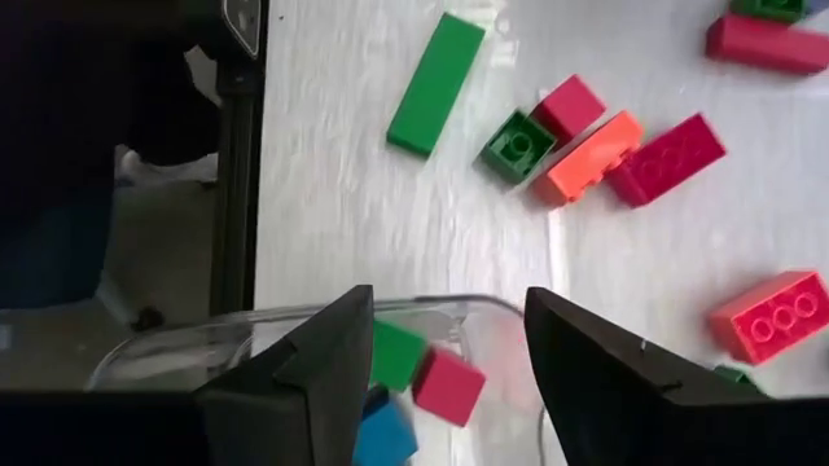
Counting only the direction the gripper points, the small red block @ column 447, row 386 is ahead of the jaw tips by 8.7 cm.
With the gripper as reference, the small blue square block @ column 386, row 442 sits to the left.
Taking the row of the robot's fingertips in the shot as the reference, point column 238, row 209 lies above it.
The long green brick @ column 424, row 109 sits 17.8 cm from the gripper's fingertips.
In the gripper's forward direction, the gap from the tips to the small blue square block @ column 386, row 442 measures 6.9 cm.
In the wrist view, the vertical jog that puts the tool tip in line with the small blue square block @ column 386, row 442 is 12.1 cm down.
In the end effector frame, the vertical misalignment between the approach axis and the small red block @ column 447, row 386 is 10.1 cm down.
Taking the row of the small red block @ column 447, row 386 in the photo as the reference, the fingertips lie above it.
